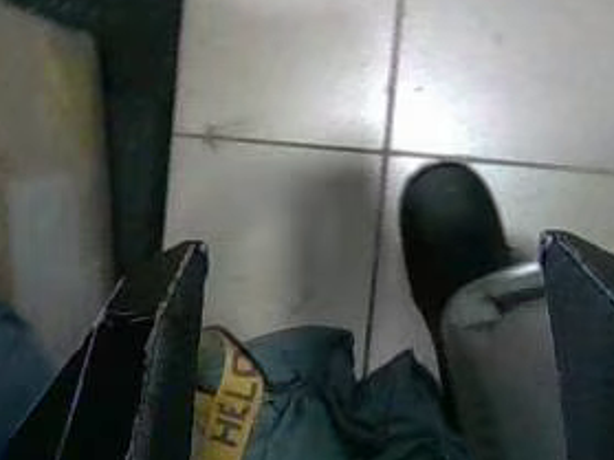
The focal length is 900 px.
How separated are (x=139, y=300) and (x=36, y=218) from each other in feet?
1.264

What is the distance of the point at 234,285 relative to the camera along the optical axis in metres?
0.650

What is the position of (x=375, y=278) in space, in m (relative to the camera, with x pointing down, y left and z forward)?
(0.035, -0.049, 0.656)

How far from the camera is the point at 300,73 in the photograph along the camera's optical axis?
0.644 metres

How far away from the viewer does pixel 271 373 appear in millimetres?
653

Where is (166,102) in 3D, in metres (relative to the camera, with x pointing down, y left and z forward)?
(-0.093, 0.103, 0.646)

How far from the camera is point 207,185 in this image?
65.0 centimetres

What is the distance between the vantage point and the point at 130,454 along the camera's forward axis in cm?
7.7

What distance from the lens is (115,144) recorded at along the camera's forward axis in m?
0.637

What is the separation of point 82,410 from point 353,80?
0.580m

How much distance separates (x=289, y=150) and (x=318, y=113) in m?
0.034

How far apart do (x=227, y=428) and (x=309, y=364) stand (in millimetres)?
73

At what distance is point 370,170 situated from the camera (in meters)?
0.650

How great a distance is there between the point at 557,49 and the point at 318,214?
0.207m

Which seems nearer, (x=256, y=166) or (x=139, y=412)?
(x=139, y=412)

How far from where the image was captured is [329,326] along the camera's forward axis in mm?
661

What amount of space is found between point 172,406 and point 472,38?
58.4 cm

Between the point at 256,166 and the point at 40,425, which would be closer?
the point at 40,425

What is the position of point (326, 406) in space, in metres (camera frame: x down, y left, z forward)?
(0.124, -0.014, 0.648)

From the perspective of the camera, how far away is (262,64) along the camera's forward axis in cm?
64.4
